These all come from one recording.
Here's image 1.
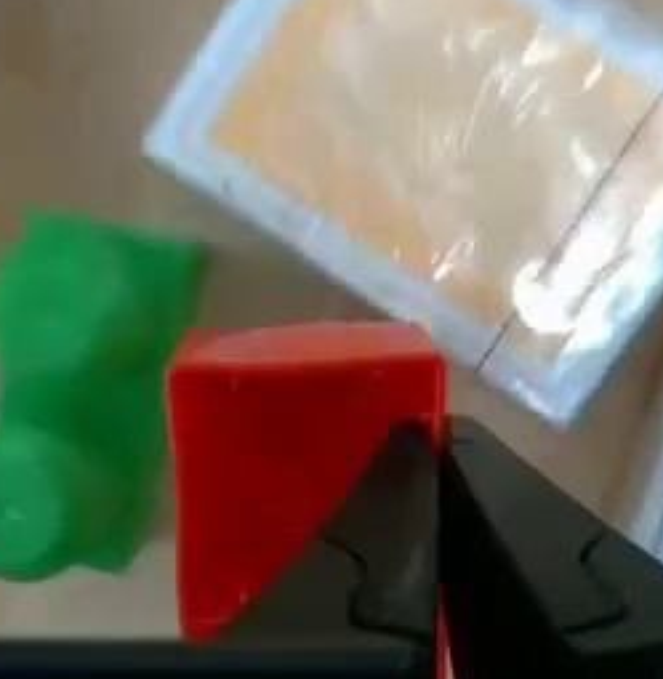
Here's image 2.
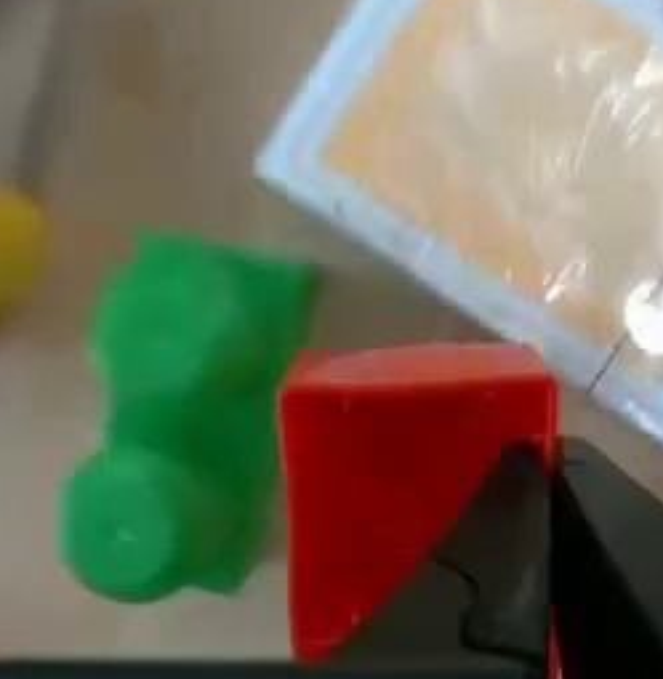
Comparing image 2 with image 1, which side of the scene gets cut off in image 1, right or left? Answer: left
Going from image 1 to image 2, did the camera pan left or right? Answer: left
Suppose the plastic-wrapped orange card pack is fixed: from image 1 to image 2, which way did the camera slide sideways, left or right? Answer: left
